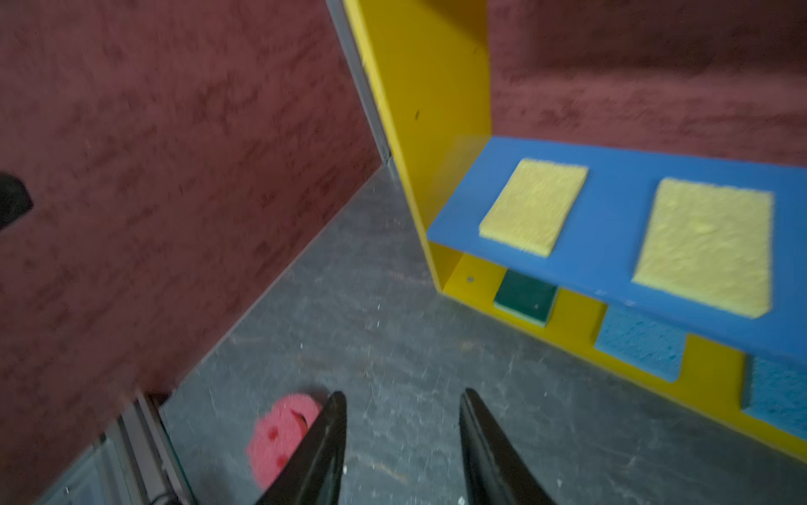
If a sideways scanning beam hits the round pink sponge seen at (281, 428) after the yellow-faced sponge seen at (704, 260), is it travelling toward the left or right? left
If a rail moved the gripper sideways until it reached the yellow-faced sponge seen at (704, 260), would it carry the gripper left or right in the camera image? right
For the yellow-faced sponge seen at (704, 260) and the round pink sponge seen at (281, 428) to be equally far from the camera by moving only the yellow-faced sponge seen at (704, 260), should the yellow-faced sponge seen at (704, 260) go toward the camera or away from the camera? away from the camera
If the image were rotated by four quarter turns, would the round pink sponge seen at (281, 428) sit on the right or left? left
